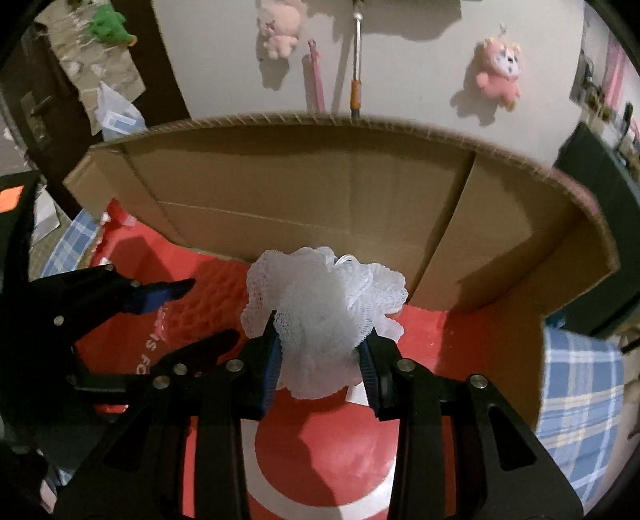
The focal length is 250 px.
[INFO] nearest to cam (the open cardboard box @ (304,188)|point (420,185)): Point (420,185)
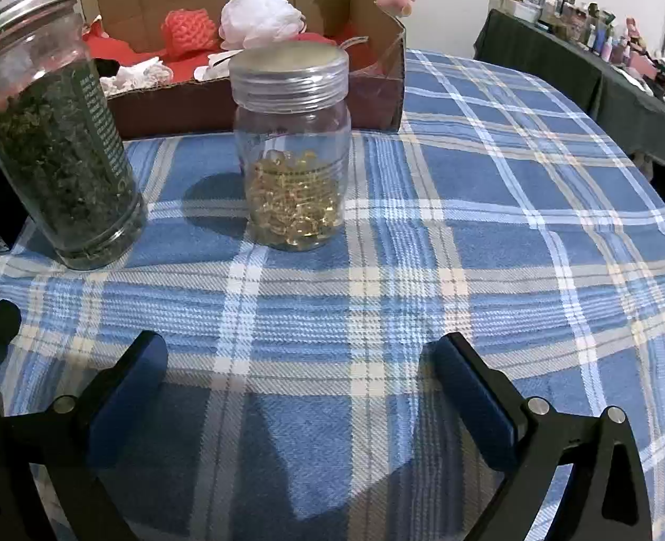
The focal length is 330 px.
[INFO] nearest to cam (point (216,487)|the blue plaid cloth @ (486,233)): Point (216,487)
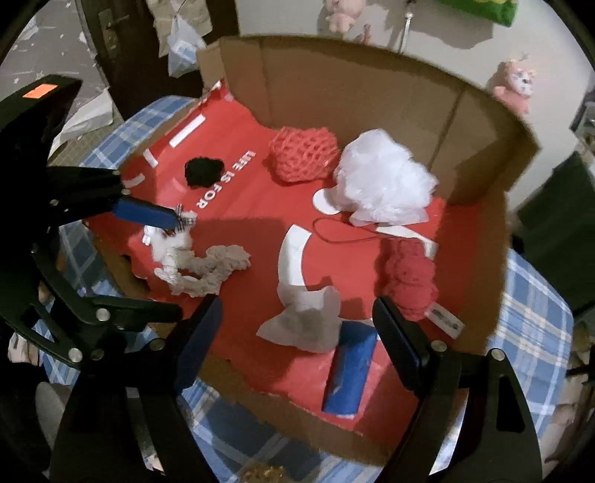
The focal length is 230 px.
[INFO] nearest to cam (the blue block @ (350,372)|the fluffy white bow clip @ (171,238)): The blue block
